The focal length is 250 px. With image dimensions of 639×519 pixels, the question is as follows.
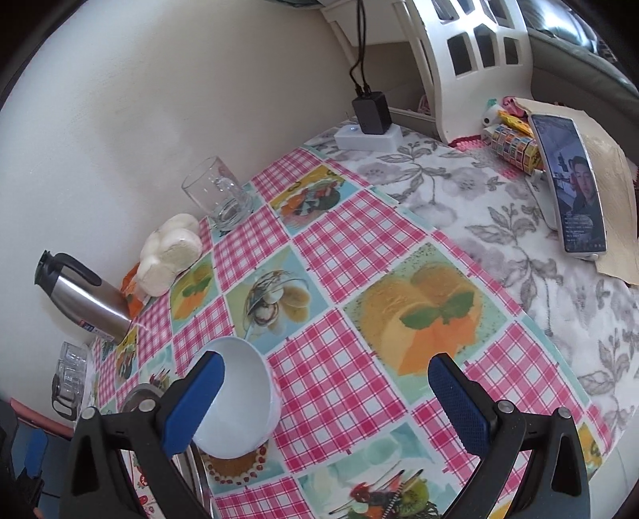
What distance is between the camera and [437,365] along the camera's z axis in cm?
9.5

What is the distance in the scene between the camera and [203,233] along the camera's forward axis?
1.475ft

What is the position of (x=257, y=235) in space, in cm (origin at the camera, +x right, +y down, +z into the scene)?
(-10.2, -6.9, 35.8)

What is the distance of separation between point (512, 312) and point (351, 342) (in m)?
0.154

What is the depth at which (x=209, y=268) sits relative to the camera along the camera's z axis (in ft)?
1.215

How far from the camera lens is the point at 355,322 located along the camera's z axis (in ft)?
0.750

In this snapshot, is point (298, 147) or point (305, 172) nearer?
point (305, 172)

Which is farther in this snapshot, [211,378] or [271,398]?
[271,398]

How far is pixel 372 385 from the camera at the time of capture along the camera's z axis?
19.4 cm

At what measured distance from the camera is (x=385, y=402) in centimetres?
18.1

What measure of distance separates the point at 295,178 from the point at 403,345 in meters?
0.336

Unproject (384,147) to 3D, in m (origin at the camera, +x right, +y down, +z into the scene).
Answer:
(0.097, -0.215, 0.343)

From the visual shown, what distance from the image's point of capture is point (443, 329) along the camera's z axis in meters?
0.192

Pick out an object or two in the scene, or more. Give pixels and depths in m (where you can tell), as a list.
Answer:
- charger (369, 116): 0.309 m
- propped phone (571, 179)
- white rack (471, 52)

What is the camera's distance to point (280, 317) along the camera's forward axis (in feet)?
0.878

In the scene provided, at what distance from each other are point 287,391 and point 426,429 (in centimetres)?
13.4

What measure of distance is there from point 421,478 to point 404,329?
133 millimetres
